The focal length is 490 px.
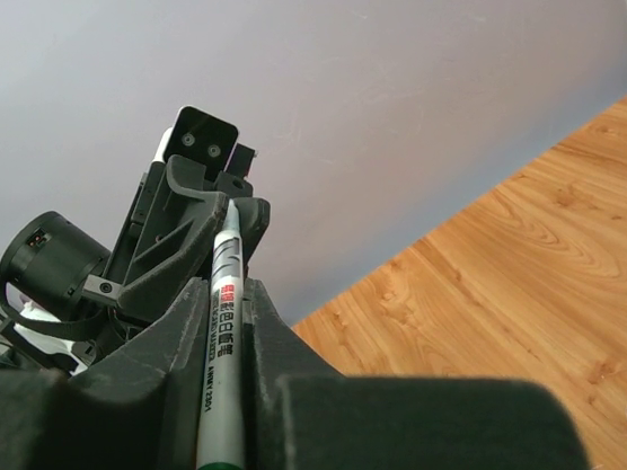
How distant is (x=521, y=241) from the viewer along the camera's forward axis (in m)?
0.671

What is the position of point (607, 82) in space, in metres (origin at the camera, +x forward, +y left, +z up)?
(0.808, -0.450, 0.236)

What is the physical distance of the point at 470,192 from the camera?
82.6 cm

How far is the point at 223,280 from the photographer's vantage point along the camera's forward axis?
0.137 meters

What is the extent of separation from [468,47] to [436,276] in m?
0.328

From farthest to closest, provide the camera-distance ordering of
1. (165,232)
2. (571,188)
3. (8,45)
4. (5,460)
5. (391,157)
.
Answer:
(391,157)
(571,188)
(8,45)
(165,232)
(5,460)

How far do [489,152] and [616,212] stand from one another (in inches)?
8.66

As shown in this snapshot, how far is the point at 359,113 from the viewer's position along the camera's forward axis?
0.712m

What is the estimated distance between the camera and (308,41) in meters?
0.646

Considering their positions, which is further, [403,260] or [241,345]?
[403,260]

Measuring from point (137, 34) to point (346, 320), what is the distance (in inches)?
19.23

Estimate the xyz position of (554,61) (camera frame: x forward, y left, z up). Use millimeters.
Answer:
(766, -354, 259)

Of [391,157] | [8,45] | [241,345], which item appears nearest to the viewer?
[241,345]

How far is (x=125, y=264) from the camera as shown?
0.800 ft

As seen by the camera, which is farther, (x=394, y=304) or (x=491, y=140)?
(x=491, y=140)

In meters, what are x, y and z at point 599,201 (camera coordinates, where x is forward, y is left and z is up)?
(0.655, -0.354, 0.043)

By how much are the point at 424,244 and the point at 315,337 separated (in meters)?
0.219

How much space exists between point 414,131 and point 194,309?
684 mm

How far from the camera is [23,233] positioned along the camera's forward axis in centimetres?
28.4

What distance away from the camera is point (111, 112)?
23.94 inches

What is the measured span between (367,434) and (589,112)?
0.922 metres

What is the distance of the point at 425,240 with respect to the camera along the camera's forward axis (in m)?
0.769

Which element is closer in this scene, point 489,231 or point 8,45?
point 8,45
